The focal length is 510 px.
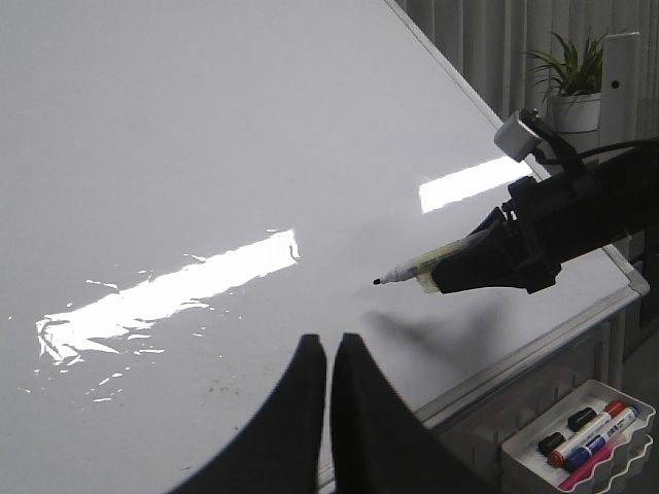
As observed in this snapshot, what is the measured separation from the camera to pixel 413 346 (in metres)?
0.469

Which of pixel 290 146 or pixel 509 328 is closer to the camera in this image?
pixel 509 328

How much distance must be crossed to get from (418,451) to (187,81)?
55.1 centimetres

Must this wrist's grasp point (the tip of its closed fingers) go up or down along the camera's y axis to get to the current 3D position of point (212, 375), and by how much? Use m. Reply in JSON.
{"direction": "down", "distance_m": 0.083}

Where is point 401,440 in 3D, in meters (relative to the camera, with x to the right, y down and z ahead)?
(0.010, 0.031, 0.073)

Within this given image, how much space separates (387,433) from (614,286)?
617mm

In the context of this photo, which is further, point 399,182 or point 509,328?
point 399,182

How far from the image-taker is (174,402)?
1.239 ft

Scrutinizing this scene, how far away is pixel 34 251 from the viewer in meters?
0.406

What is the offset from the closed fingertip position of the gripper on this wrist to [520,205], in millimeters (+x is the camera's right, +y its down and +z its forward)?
(141, -49, 262)

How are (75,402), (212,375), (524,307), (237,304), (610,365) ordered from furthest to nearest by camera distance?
(610,365), (524,307), (237,304), (212,375), (75,402)

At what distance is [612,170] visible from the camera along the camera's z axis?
35.1 cm

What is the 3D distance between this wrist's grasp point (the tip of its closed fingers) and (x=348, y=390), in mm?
29

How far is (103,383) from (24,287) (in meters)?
0.097

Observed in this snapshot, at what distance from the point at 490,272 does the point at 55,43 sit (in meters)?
0.483

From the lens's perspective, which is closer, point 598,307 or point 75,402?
point 75,402

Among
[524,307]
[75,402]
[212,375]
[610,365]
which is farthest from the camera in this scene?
[610,365]

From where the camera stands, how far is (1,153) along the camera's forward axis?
17.38 inches

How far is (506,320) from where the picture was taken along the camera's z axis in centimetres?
52.0

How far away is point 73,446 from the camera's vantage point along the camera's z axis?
0.342 m

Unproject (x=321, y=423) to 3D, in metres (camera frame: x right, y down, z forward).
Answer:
(-0.001, 0.032, 0.084)

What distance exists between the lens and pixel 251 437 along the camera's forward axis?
7.3 centimetres

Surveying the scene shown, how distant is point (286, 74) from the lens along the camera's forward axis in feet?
2.046

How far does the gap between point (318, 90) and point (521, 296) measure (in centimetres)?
33.7

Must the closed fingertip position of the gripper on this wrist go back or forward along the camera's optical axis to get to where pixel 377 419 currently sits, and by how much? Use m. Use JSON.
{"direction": "back", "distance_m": 0.037}

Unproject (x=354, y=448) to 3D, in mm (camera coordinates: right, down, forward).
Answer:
(4, 33, 75)

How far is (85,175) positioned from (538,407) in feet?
1.860
